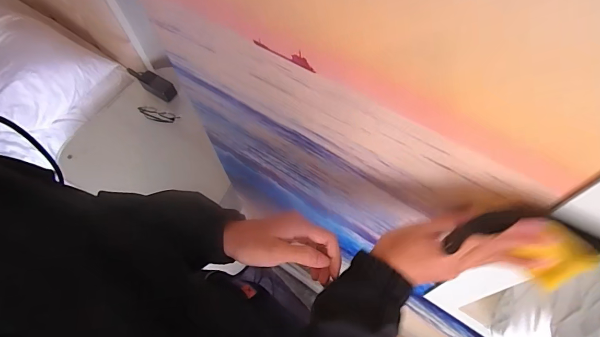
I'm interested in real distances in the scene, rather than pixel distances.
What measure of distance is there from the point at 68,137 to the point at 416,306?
1.23m

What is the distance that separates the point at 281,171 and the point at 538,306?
1.422 ft

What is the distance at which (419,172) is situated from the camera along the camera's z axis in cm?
38.1

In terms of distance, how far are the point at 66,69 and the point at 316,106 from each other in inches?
45.80

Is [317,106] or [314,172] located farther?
[314,172]

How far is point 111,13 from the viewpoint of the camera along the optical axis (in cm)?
109.4

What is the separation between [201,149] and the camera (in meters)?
1.39

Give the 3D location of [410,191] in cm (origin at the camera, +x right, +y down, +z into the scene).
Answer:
(13.1, 2.7, 42.3)

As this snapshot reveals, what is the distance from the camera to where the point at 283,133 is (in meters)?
0.51

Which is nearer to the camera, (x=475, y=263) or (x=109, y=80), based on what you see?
(x=475, y=263)

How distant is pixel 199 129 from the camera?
136.7 centimetres

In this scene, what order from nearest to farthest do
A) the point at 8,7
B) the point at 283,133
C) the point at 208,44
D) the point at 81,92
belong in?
1. the point at 208,44
2. the point at 283,133
3. the point at 81,92
4. the point at 8,7

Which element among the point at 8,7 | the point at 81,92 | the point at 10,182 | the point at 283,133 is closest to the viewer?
the point at 10,182

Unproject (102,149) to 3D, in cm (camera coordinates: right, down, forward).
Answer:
(-71.6, -6.7, 129.0)

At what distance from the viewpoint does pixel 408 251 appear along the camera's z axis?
359 millimetres

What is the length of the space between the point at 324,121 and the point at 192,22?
0.646 feet

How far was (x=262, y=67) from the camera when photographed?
0.41 meters

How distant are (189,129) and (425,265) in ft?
3.85

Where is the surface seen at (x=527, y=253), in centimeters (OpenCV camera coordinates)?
(21.1, 7.9, 33.0)

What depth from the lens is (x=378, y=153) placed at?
0.40 metres

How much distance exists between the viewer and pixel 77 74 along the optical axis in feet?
3.98

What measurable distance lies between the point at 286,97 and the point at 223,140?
29.0 centimetres

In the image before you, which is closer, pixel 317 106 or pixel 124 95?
pixel 317 106
